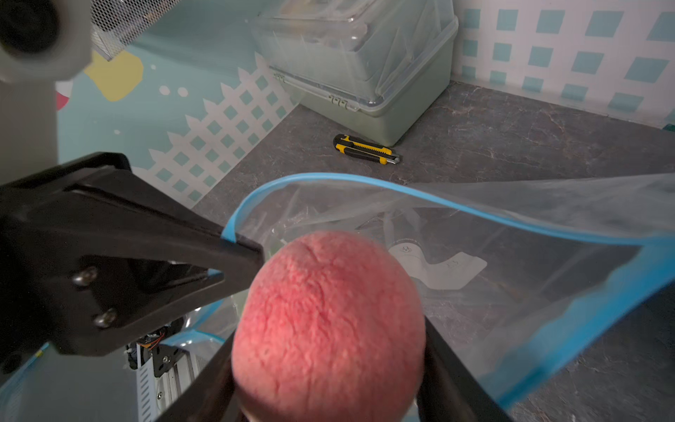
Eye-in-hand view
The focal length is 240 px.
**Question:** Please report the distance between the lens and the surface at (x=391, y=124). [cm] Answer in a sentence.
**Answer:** The distance from the camera to the surface at (x=391, y=124) comes out to 42.3 cm.

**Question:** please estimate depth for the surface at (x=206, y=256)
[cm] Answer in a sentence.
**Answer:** Looking through the camera, the surface at (x=206, y=256) is about 10.5 cm away.

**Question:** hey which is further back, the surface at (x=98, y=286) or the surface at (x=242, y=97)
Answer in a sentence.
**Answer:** In terms of distance to the camera, between the surface at (x=98, y=286) and the surface at (x=242, y=97) the larger belongs to the surface at (x=242, y=97).

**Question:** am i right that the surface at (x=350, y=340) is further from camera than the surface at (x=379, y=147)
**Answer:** No

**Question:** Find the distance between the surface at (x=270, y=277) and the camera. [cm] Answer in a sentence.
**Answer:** From the lens, the surface at (x=270, y=277) is about 7.6 cm away.

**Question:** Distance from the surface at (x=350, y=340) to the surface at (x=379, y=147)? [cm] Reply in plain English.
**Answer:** Straight-line distance, the surface at (x=379, y=147) to the surface at (x=350, y=340): 43.8 cm.

